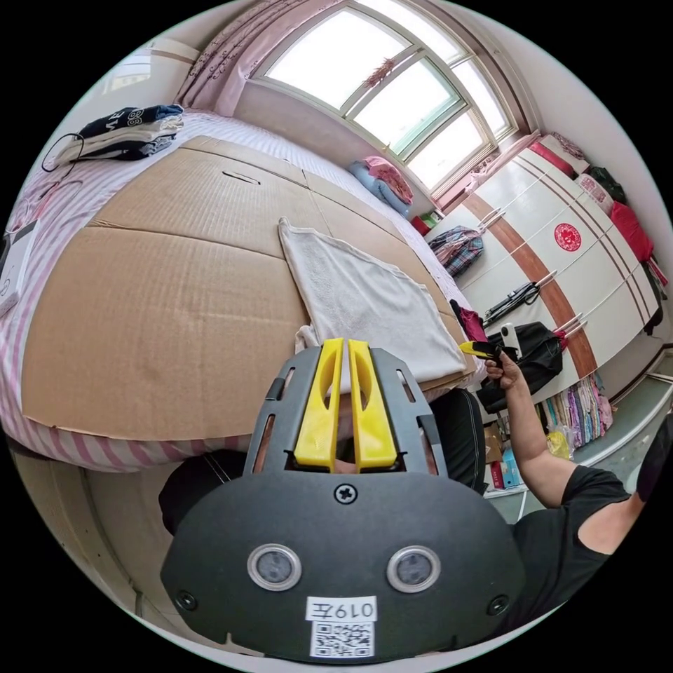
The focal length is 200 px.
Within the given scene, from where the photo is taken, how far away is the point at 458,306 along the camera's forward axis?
1.368 meters

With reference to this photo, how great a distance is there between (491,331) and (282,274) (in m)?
3.114

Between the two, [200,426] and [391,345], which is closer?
[200,426]

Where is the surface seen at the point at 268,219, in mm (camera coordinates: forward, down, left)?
(490, -357, 212)

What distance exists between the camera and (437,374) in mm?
598

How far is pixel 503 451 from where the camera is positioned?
204.0cm

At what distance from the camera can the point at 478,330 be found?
142.3cm

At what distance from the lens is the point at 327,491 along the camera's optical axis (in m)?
0.049

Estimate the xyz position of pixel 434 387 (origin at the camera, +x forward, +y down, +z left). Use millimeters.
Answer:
(599, 149, -309)

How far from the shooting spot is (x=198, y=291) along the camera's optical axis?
0.274 meters

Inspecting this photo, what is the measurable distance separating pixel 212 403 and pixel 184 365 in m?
0.065

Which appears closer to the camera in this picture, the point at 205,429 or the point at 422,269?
the point at 205,429

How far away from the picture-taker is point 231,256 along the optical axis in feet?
1.147

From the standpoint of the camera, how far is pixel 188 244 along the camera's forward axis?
29.5 centimetres

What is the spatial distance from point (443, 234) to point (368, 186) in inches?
64.99

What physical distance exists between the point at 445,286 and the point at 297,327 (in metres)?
1.728

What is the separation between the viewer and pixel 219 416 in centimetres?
21.8

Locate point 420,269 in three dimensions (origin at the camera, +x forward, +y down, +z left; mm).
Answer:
(1222, -491, -544)

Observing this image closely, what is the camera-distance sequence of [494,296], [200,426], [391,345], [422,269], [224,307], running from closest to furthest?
[200,426], [224,307], [391,345], [422,269], [494,296]

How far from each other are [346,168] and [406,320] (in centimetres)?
286.0

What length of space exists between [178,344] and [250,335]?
11.6 centimetres

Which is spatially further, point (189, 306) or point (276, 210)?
point (276, 210)

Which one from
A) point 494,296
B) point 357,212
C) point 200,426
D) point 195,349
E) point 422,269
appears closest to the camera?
point 200,426
